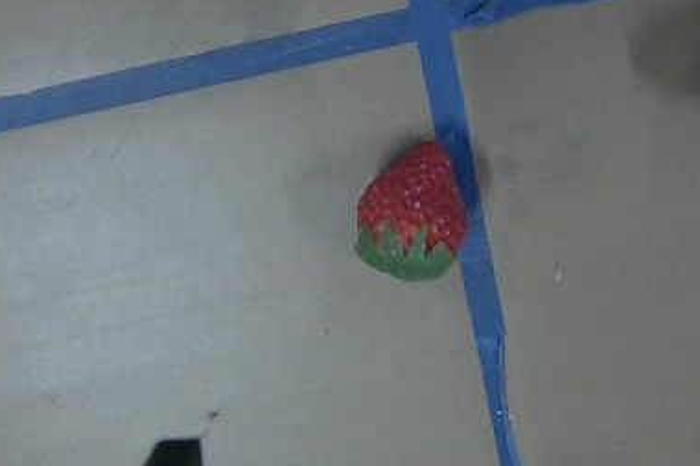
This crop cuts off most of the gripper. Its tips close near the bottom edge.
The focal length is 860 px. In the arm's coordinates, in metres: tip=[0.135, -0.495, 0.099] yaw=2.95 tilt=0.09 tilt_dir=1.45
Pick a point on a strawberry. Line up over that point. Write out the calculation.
Strawberry: at (413, 221)
Spot straight below the gripper: (433, 268)
Offset right in the picture ≈ -0.007 m
Offset up in the picture ≈ 0.024 m
Picture right, in the arm's axes = (cos(yaw), sin(yaw)) = (cos(2.95), sin(2.95)) = (-0.982, 0.190)
Picture up, in the arm's axes = (-sin(yaw), cos(yaw)) = (-0.190, -0.982)
Move = offset right × picture right + offset up × picture up = -0.007 × (-0.982, 0.190) + 0.024 × (-0.190, -0.982) = (0.002, -0.025) m
New position = tip + move = (0.135, -0.495) + (0.002, -0.025) = (0.137, -0.520) m
Distance to move = √(0.002² + (-0.025)²) = 0.025 m
Lined up before the move (within 0.02 m)? 0.025 ≥ 0.02, so no
